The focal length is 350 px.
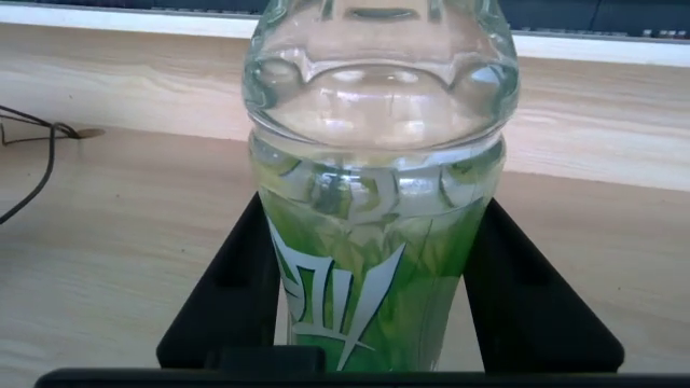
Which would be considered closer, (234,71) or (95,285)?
(95,285)

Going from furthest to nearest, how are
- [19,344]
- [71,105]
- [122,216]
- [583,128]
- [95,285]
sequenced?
1. [71,105]
2. [583,128]
3. [122,216]
4. [95,285]
5. [19,344]

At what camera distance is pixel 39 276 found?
0.919ft

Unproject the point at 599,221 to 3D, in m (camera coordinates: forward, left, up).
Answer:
(0.377, -0.276, -0.027)

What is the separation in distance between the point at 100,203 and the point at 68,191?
54 mm

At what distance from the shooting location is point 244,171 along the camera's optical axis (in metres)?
0.454

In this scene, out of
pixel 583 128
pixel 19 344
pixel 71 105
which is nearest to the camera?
pixel 19 344

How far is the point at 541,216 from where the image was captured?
0.380m

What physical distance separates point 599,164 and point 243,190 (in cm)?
44.9

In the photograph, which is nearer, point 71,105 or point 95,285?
point 95,285

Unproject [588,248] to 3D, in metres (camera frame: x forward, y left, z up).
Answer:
(0.335, -0.234, -0.050)

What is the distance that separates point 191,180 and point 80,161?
173 mm

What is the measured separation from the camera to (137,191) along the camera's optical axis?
15.84 inches

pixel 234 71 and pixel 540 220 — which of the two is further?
pixel 234 71

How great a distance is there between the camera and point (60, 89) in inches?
22.79

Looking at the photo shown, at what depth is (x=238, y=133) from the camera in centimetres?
54.8

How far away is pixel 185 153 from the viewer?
503 mm

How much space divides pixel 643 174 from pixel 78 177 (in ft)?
2.308

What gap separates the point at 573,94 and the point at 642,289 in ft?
0.781

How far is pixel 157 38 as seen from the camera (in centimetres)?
50.5

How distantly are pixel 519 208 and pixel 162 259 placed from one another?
363 millimetres

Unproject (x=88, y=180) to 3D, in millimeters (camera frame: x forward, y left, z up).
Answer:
(422, 304, 19)

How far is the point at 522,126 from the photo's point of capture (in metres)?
0.449
